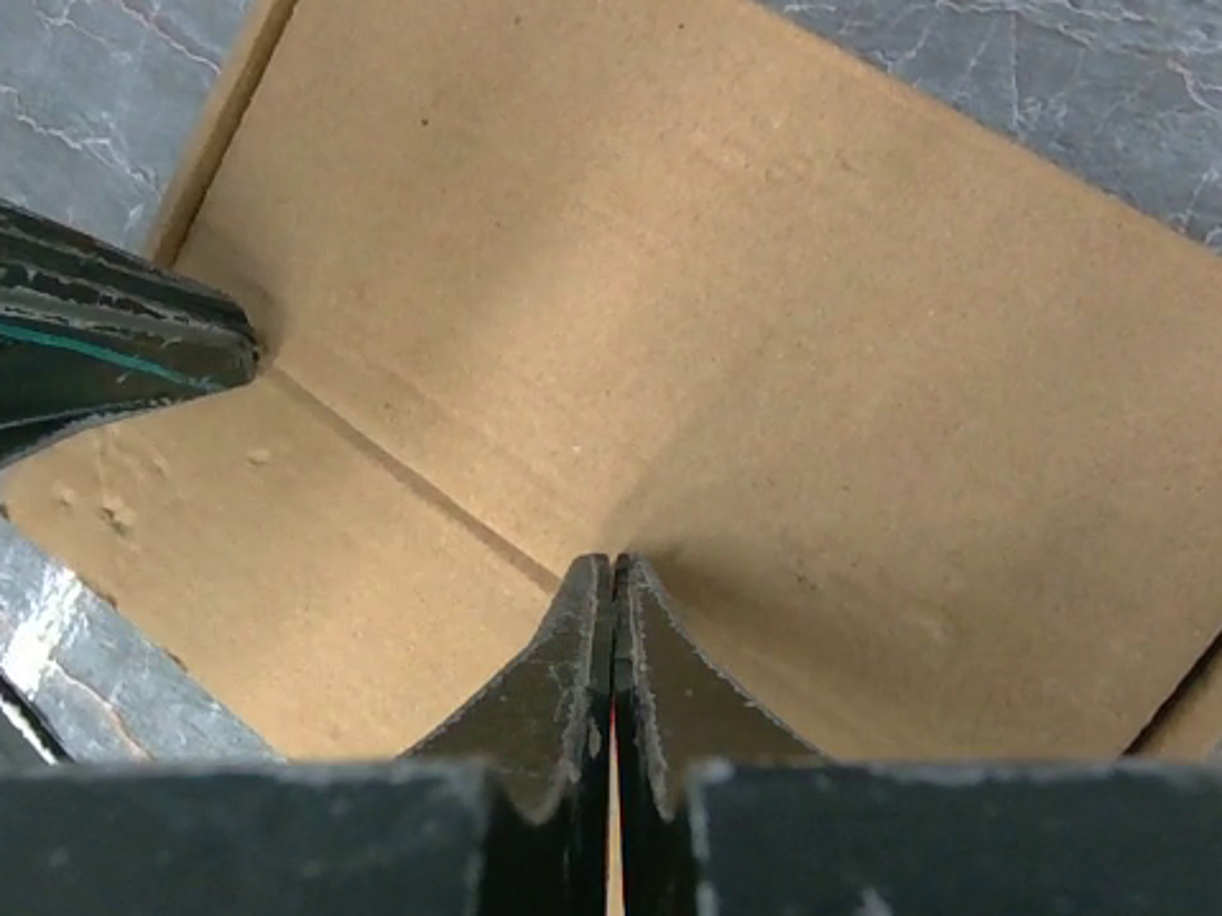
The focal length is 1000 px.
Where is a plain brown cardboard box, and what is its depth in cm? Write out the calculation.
Position in the image: (611, 269)
Endpoints: (174, 192), (1205, 747)
Apparent size = sqrt((1205 - 174)^2 + (747 - 192)^2) = 1171 px
Physical size ≈ 18.1 cm
Distance = focal length * physical size / apparent size = 1000 * 18.1 / 1171 = 15.5 cm
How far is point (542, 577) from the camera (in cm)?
15.6
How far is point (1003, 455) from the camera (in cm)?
13.4
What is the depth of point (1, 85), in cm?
25.2
